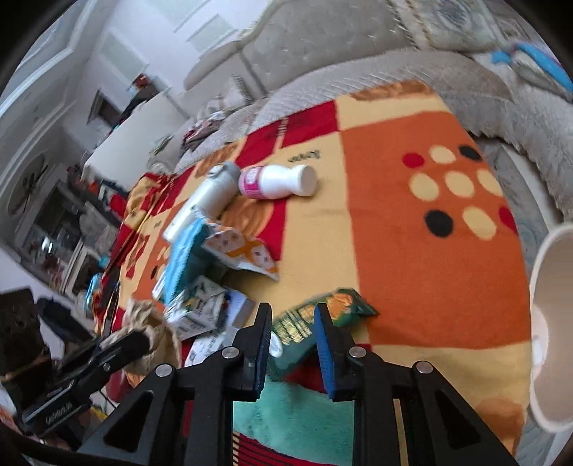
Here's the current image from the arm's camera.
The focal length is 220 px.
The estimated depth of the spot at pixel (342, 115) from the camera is 35.4 cm.
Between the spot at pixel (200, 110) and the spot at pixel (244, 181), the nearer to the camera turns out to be the spot at pixel (244, 181).
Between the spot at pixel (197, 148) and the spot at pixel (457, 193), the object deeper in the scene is the spot at pixel (197, 148).
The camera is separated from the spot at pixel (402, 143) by 23.7 cm.
